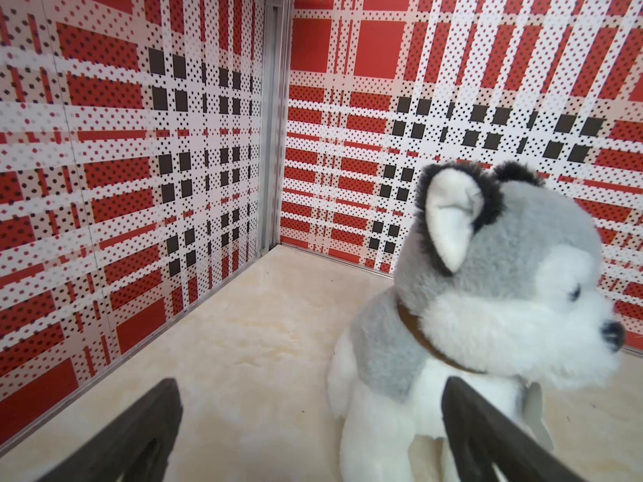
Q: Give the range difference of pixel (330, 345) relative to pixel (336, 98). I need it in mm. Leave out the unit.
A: -135
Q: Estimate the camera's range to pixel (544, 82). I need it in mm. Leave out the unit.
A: 383
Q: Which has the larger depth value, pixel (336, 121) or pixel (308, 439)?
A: pixel (336, 121)
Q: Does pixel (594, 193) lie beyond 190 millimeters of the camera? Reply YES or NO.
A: YES
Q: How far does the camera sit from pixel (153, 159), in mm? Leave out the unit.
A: 304
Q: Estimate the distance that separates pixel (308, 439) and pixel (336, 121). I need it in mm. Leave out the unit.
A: 438
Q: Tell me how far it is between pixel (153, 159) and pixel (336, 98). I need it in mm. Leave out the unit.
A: 310
